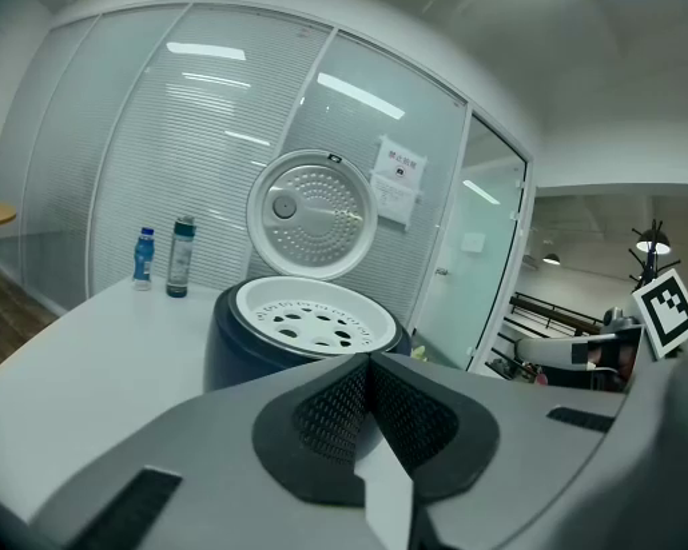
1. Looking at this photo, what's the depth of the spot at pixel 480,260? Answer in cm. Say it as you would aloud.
one hundred seventy-nine centimetres
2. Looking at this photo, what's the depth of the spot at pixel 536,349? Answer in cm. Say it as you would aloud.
fourteen centimetres
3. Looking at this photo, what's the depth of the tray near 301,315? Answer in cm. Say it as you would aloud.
thirty-two centimetres
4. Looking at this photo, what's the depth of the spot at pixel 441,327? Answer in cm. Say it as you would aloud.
two hundred fourteen centimetres
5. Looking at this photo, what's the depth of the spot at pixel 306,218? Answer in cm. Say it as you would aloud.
thirty-nine centimetres
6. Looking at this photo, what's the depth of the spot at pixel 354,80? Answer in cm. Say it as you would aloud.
eighty-nine centimetres
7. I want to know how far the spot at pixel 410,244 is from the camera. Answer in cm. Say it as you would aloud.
one hundred twenty-four centimetres
